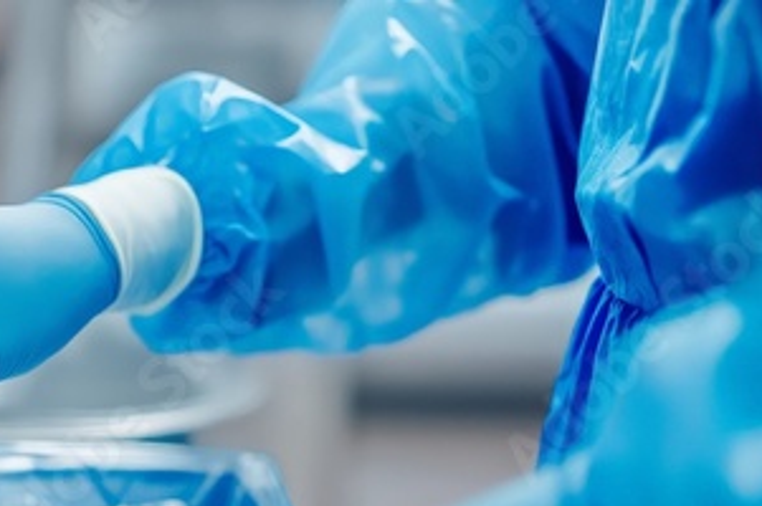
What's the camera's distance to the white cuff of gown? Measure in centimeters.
That's 96 cm.

